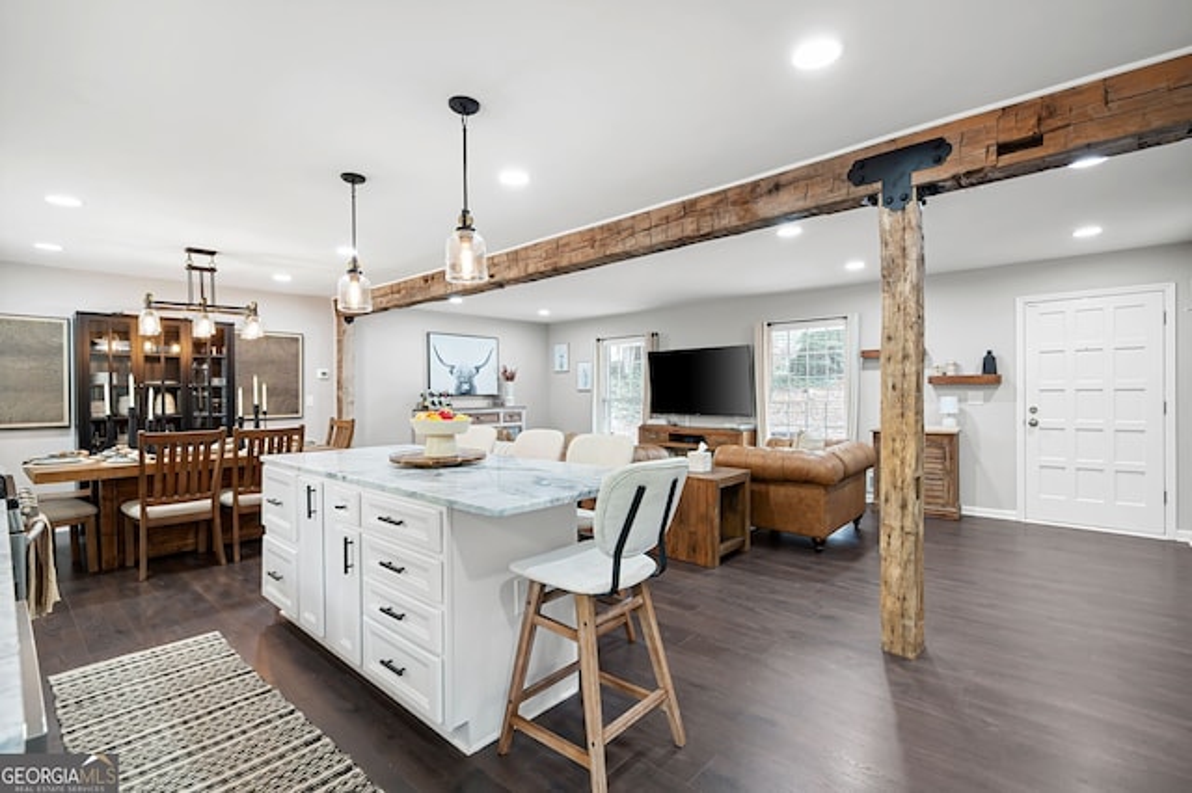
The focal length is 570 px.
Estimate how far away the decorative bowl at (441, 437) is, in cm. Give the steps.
Endpoints: (411, 423), (470, 423)
True size: about 28.9 cm
Size in the image = 470 - 411 = 59 px
Depth = focal length * true size / size in the image = 570 * 28.9 / 59 = 279.2 cm
